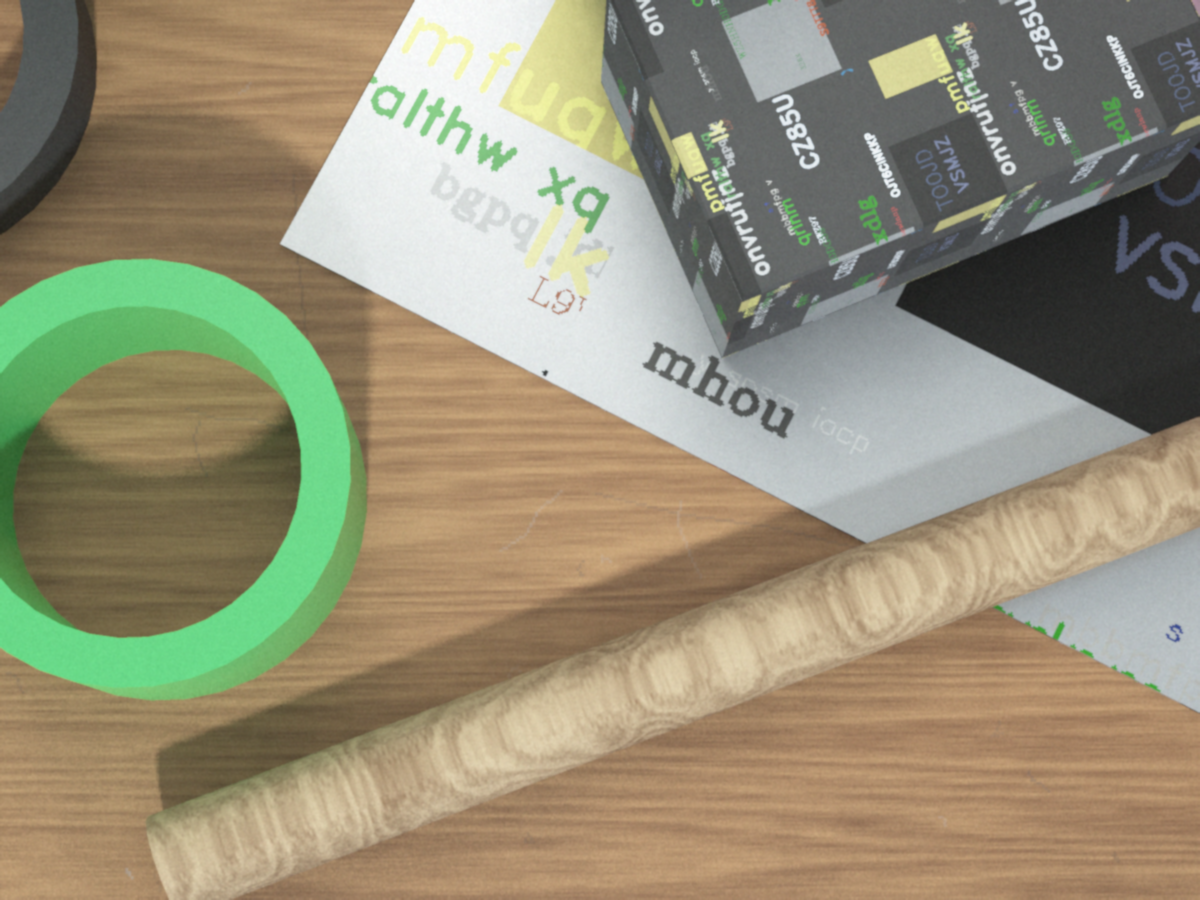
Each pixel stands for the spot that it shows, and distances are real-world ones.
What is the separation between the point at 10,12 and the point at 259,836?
22.1 centimetres

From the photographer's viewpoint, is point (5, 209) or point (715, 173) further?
point (5, 209)

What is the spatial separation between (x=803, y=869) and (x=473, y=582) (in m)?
0.106

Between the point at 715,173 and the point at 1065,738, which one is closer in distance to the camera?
the point at 715,173

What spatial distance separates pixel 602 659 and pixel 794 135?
12.9 cm

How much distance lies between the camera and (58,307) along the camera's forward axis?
0.527 meters

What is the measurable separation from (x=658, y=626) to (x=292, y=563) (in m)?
0.089

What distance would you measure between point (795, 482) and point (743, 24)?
4.56 inches

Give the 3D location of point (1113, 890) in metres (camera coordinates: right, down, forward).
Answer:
(0.124, 0.106, 0.558)

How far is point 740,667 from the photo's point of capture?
53.9 cm

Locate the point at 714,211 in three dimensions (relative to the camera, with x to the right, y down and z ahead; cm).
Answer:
(2.6, -5.3, 51.6)

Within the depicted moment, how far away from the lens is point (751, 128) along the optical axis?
520 millimetres

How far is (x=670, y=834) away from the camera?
558 mm

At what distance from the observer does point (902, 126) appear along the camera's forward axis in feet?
1.708

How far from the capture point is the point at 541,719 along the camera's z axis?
535 mm

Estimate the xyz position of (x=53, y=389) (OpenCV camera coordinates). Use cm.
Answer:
(-13.4, -1.5, 56.5)

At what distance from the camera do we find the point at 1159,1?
527 mm

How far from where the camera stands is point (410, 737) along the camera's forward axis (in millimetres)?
536

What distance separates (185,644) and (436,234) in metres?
0.128

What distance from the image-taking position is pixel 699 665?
0.538 meters

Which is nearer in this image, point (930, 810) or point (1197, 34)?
point (1197, 34)
